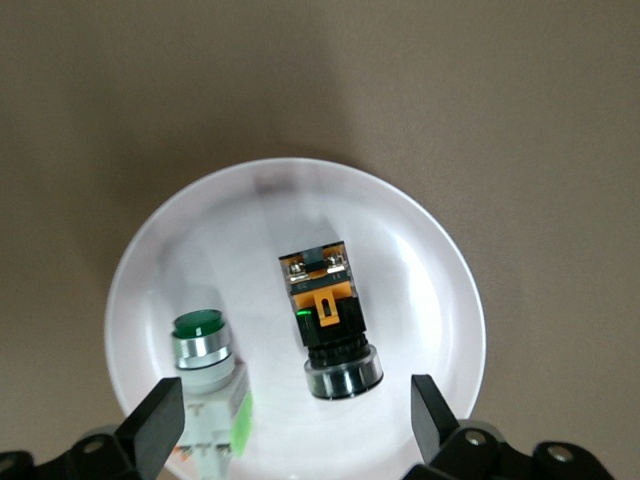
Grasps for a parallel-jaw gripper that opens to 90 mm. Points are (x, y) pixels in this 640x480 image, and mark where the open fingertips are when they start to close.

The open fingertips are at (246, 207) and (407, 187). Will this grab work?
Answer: No

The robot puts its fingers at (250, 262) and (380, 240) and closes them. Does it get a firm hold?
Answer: Yes

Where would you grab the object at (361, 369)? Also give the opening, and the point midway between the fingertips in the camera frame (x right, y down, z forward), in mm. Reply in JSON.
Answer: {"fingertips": [[278, 316], [383, 294]], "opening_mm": 51, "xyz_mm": [4, 30, 183]}

